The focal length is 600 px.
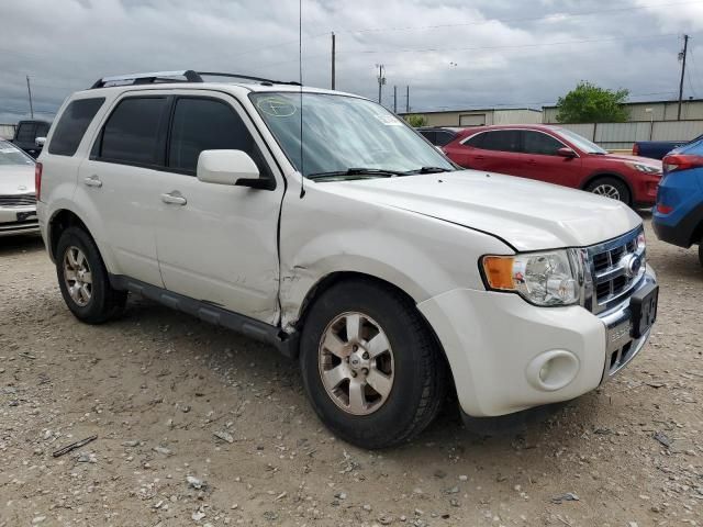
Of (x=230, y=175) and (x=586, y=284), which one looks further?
(x=230, y=175)

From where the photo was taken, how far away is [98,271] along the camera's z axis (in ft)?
14.5

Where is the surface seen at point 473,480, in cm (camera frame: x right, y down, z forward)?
(55, 98, 273)

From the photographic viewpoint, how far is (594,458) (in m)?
2.88

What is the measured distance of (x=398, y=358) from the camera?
8.67 ft

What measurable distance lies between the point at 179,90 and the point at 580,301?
2765 millimetres

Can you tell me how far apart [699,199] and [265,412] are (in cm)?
463

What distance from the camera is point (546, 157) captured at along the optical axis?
10102mm

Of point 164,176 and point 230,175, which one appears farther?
point 164,176

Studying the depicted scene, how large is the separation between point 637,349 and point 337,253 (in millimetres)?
1534

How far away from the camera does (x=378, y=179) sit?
10.4ft

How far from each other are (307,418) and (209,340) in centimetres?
139

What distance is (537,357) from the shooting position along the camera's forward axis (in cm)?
236

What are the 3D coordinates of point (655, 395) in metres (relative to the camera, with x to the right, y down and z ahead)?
(1.76, 0.77, 3.49)

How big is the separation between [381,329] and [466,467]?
30.9 inches

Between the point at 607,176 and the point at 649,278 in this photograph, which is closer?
the point at 649,278

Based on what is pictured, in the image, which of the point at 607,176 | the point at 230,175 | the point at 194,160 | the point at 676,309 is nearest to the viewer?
the point at 230,175

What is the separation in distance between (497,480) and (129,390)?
7.20 ft

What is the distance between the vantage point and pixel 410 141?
4008 mm

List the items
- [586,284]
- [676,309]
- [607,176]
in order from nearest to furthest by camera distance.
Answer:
[586,284] < [676,309] < [607,176]

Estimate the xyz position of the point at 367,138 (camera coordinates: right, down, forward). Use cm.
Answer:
(10, -75, 363)

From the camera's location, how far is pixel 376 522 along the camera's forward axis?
2451 mm

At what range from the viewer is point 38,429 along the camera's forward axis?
315 cm
